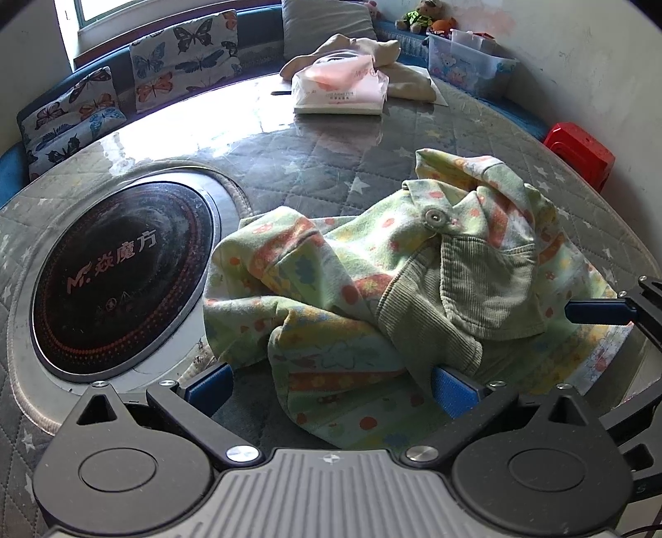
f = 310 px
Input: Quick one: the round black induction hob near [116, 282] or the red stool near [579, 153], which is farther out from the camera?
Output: red stool
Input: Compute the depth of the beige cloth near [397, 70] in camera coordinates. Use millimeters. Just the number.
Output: 421
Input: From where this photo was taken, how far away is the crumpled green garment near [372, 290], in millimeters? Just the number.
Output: 151
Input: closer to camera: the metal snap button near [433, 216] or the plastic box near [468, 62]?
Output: metal snap button
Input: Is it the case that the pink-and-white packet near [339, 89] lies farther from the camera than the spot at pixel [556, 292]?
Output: yes
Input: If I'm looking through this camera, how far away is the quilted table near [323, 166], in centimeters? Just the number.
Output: 30.1
